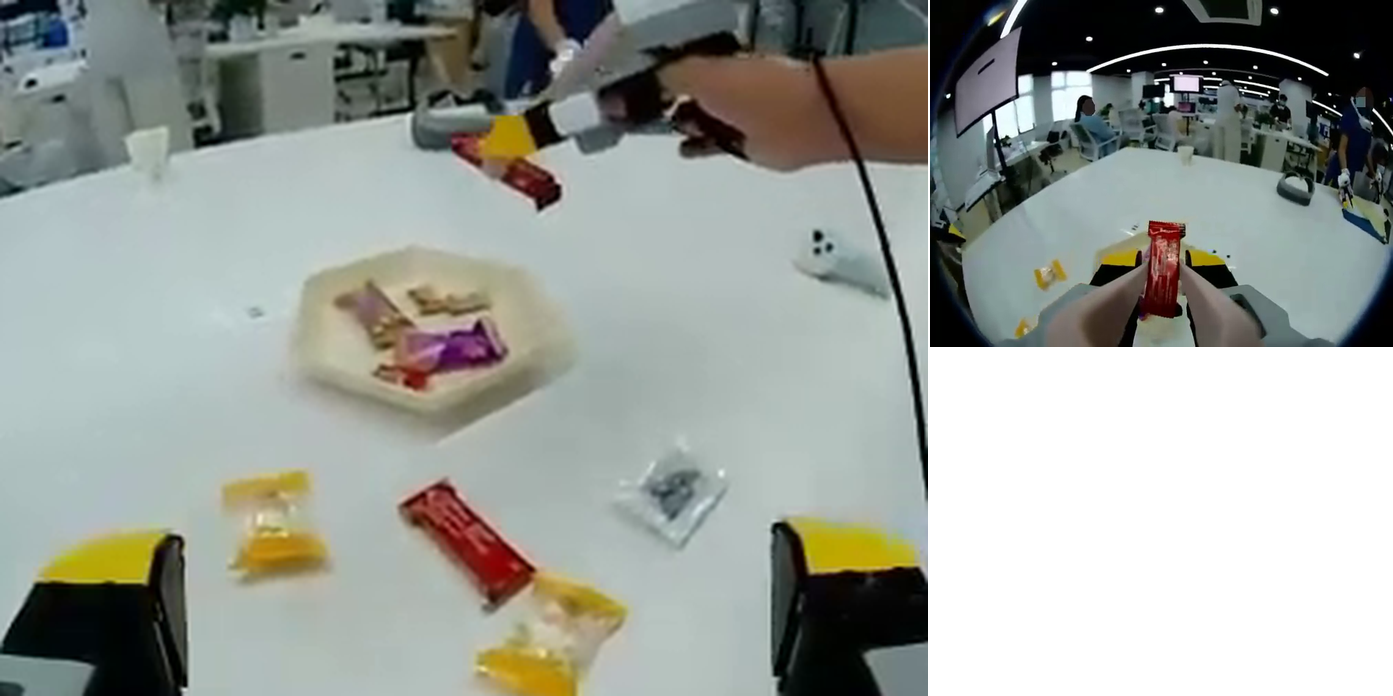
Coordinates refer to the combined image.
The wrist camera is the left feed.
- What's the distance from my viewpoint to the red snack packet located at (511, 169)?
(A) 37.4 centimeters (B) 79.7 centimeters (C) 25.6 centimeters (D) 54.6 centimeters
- (A) 37.4 centimeters
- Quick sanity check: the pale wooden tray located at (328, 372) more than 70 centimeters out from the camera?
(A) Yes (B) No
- (B) No
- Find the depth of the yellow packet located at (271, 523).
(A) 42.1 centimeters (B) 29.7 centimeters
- (B) 29.7 centimeters
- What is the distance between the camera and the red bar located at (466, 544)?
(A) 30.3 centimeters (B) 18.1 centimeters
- (A) 30.3 centimeters
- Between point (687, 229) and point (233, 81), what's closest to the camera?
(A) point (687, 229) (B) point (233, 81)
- (A) point (687, 229)
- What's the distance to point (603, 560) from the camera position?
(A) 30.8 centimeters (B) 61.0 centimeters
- (A) 30.8 centimeters
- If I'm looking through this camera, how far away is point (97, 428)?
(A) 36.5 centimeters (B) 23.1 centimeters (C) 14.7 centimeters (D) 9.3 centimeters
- (A) 36.5 centimeters
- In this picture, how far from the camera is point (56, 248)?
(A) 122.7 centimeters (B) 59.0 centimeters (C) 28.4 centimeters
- (B) 59.0 centimeters
